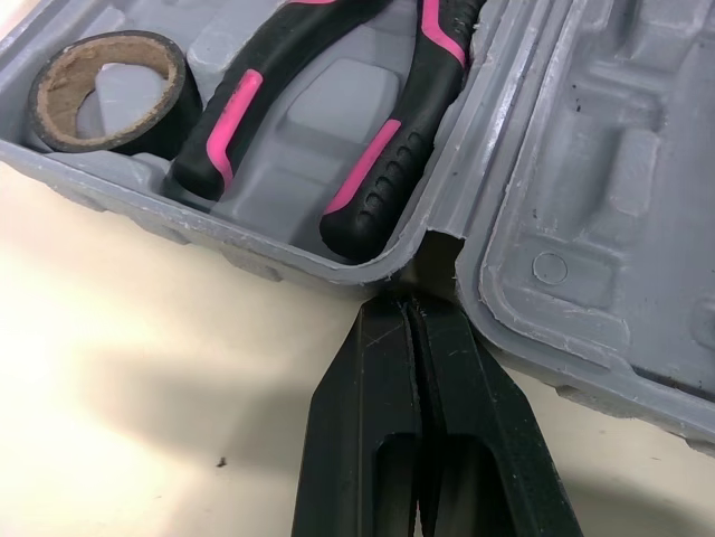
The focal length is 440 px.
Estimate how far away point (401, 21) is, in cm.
12.4
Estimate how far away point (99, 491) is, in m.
0.09
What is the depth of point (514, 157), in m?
0.09
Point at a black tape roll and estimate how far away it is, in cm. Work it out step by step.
Location: (107, 91)
Opposite edges: (32, 87), (199, 97)
Size in the image = sqrt((199 - 32)^2 + (97 - 87)^2) = 167 px
Real size: about 4.0 cm
Distance = focal length * real size / size in the image = 440 * 4.0 / 167 = 10.5 cm
